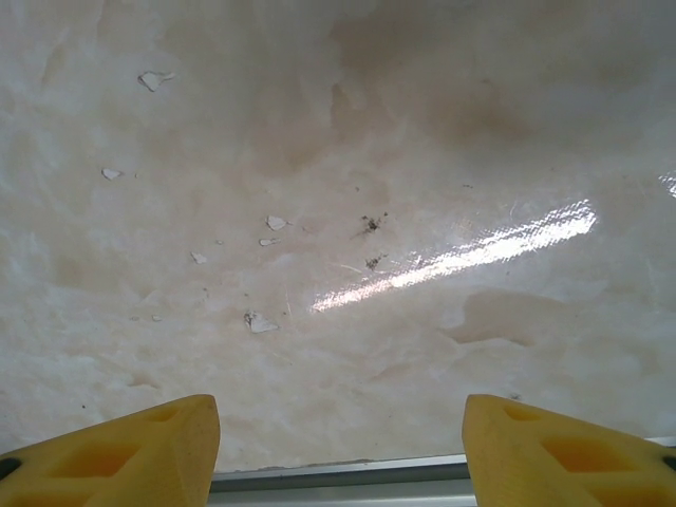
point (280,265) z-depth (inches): 7.3
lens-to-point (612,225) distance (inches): 5.4
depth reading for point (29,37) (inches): 6.6
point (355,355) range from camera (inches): 7.7
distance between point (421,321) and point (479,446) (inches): 3.7
